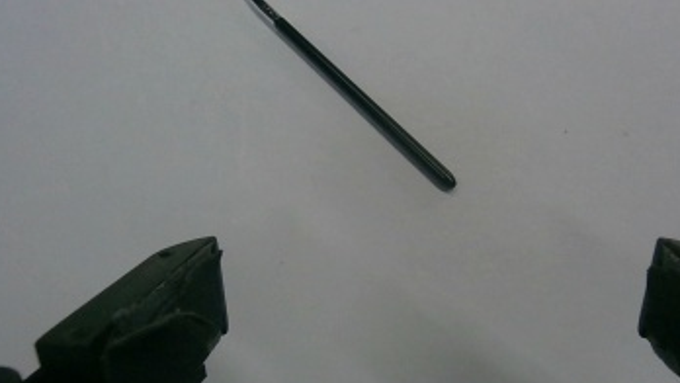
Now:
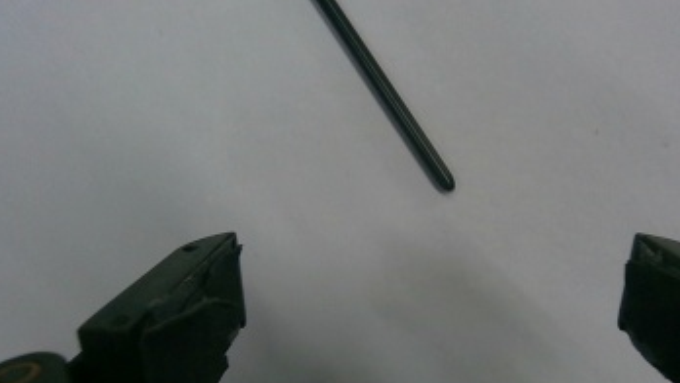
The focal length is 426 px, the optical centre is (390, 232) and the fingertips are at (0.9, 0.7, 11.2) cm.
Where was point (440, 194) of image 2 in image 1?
[442, 192]
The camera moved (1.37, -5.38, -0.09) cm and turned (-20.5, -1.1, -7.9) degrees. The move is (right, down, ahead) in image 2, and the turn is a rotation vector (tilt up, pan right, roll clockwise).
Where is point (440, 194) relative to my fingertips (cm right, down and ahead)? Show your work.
In image 1: (442, 192)
Lens distortion: small
Without the rotation = (442, 192) rotated by (20.5, 1.1, 7.9) degrees = (473, 35)
Shift in y = 35 - 194 = -159 px
Pixels from centre = 35 - 232 = -197 px
Depth = (focal length * move down - pixels from centre * move ahead) / shift = (426 * (-5.38) - (-197) * (-0.09)) / (-159) = (-2291.88 - 17.73) / (-159) = -2309.61 / (-159) = 14.5 cm
Right of the camera = (x - centre x) * depth / focal length = (440 - 390) * 14.5 / 426 = 1.7 cm
Down from the camera = (y - centre y) * depth / focal length = (194 - 232) * 14.5 / 426 = -1.3 cm
From the fingertips = (right, down, depth) - fingertips = (1.7, -1.3, 14.5) - (0.9, 0.7, 11.2) = (0.8, -2.0, 3.3) cm
Would closing now pinch that exact spot? no
